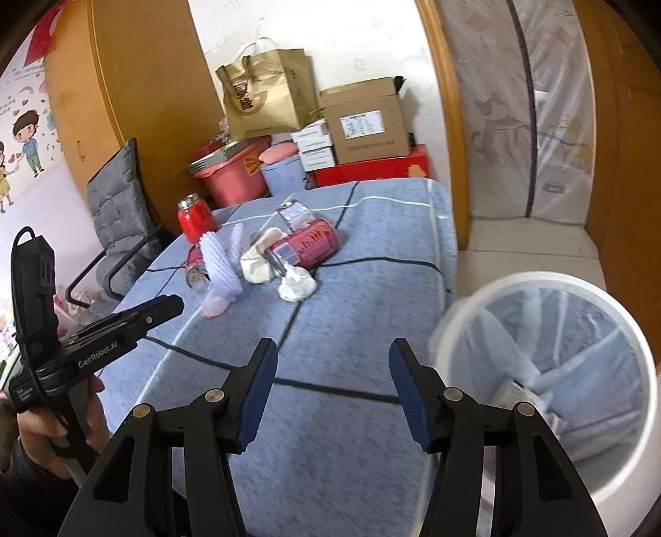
Input: I want to know how far the grey cushioned chair at x=117, y=216 is from pixel x=502, y=305.
[A] 146.9 cm
[B] 94.6 cm
Output: [B]
Input: Who is nearer to the camera, pixel x=502, y=305 or the grey cushioned chair at x=117, y=216?
[A] the grey cushioned chair at x=117, y=216
[B] pixel x=502, y=305
Output: [B]
Input: Which sits closer to the camera, pixel x=505, y=415 or pixel x=407, y=253, in this frame?
[A] pixel x=505, y=415
[B] pixel x=407, y=253
Output: [A]
Input: Relative to the camera, is pixel x=170, y=205 farther off than pixel x=311, y=207?
[A] Yes
[B] No
Output: [A]
Input: Let me know the depth of pixel x=135, y=148.
[A] 30.6 cm
[B] 54.2 cm
Output: [B]
